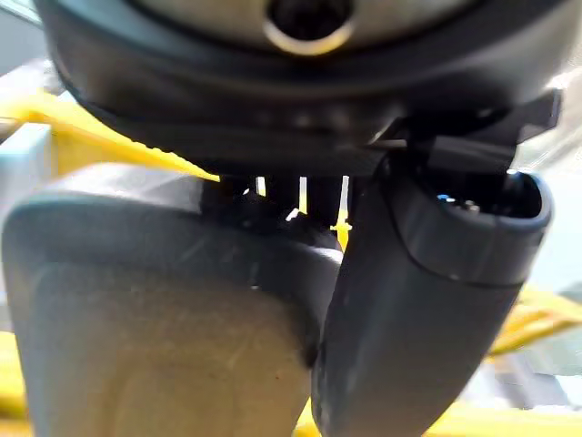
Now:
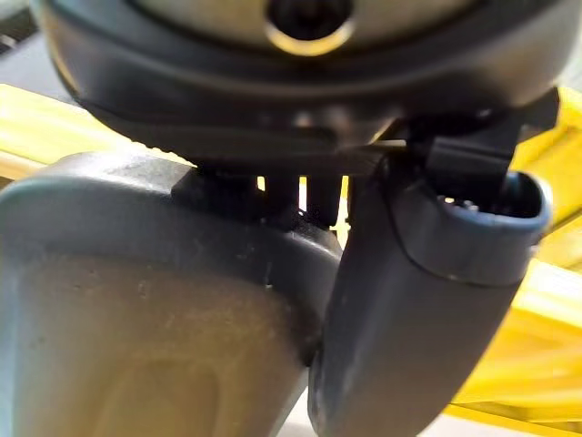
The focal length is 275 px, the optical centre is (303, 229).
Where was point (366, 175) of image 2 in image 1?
on the gripper
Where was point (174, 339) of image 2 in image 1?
moved
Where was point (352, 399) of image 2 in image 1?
moved
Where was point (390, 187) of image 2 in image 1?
on the gripper
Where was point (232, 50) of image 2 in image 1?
on the gripper
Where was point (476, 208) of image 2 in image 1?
on the gripper
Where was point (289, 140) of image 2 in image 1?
on the gripper
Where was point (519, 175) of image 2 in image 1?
on the gripper
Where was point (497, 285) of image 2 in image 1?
on the gripper
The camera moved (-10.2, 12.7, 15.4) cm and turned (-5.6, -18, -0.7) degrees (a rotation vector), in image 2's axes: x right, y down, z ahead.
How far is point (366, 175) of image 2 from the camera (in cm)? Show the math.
Same point in image 1: it moves with the camera, so can't triangulate
Estimated depth ≈ 8.3 cm
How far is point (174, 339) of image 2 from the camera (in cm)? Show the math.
Same point in image 1: it moved, so can't triangulate
Estimated depth ≈ 8.6 cm
